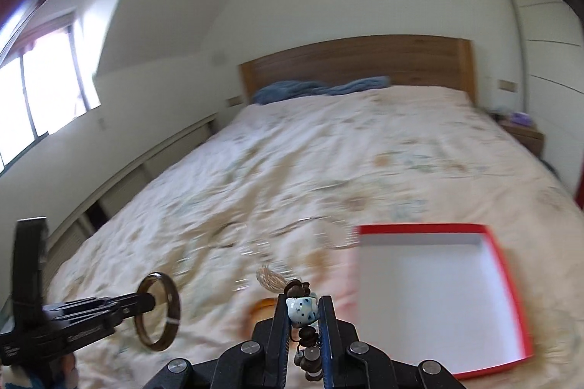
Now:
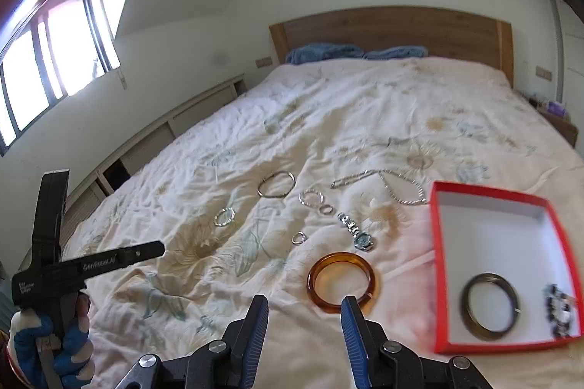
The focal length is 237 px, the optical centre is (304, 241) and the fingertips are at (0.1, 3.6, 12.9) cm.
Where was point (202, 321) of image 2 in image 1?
[163, 356]
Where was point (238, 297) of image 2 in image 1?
[190, 336]
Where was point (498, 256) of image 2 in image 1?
[427, 291]
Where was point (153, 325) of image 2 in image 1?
[126, 359]
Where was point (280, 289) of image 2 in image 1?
[222, 330]
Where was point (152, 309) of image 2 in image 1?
[126, 345]
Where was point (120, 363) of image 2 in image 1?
[102, 388]
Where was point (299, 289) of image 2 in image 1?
[239, 330]
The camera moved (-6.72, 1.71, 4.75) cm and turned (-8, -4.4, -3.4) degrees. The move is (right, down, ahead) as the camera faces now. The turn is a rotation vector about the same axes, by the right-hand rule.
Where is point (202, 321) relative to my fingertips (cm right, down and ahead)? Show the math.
In image 1: (163, 356)
Lens distortion: too large to triangulate
Depth: about 26.0 cm
Right of the camera: about -12.6 cm
Down from the camera: about 9.9 cm
From the fingertips = (right, down, depth) - fingertips = (-12.6, 9.9, 26.0) - (0.1, 3.6, 12.9) = (-12.7, 6.3, 13.1) cm
Would the fingertips close on that exact spot? no
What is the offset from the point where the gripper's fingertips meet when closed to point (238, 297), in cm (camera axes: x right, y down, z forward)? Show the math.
In image 1: (190, 336)
Lens distortion: too large to triangulate
Depth: about 26.9 cm
Right of the camera: about -7.8 cm
Down from the camera: about 6.7 cm
From the fingertips = (right, down, depth) - fingertips = (-7.8, 6.7, 26.9) - (0.1, 3.6, 12.9) = (-7.9, 3.1, 14.0) cm
Would the fingertips close on that exact spot? no
